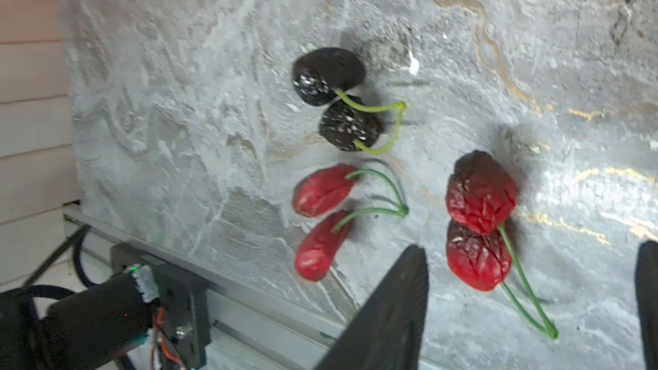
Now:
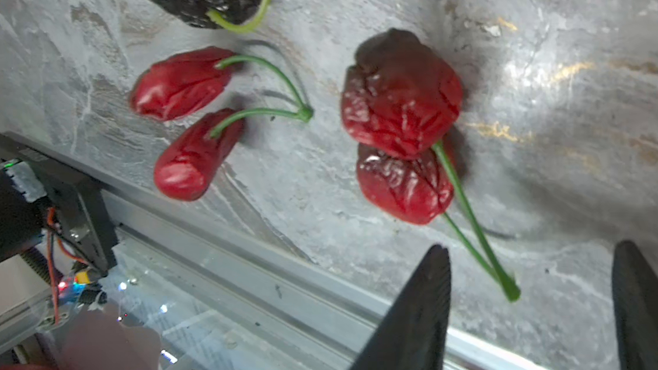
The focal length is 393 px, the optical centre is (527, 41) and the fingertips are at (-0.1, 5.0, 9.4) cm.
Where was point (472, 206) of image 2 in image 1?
[525, 274]
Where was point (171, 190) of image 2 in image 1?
[306, 271]
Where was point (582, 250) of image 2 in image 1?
[601, 307]
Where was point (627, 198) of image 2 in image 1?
[627, 263]
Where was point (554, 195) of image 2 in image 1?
[579, 264]
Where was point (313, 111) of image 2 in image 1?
[408, 210]
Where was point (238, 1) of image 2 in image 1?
[372, 133]
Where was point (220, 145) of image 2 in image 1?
[339, 237]
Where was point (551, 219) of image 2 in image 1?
[578, 283]
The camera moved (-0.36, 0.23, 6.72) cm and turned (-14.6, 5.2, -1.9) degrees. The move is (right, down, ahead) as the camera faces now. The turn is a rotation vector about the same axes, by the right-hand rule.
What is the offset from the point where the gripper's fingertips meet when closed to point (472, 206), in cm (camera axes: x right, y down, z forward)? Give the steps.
Same point in image 1: (525, 274)
Lens distortion: small, but non-square pixels can throw off triangulation
Depth ≈ 12.3 cm
Right of the camera ≈ -1.7 cm
Down from the camera ≈ 4.8 cm
Offset = (right, down, depth) - fingertips = (-1.7, 4.8, 12.3) - (-0.1, 5.0, 9.4) = (-1.6, -0.2, 2.9) cm
Would the fingertips close on that exact spot? no
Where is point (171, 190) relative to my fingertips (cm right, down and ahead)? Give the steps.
Same point in image 1: (306, 271)
Lens distortion: small
With the camera's turn undone = (306, 271) rotated by (14.6, -5.2, 1.9) degrees = (278, 153)
Disparity in x = 278 - 171 = 107 px
Pixels from centre = 278 - 527 = -249 px
Depth = (focal length * move right - pixels from centre * move ahead) / disparity = (393 * (-0.36) - (-249) * 6.72) / 107 = (-141.48 - (-1673.28)) / 107 = 1531.8 / 107 = 14.3 cm
Right of the camera ≈ -13.0 cm
Down from the camera ≈ 5.1 cm
Offset = (right, down, depth) - fingertips = (-13.0, 5.1, 14.3) - (-0.1, 5.0, 9.4) = (-12.9, 0.1, 4.9) cm
Would the fingertips close on that exact spot? no
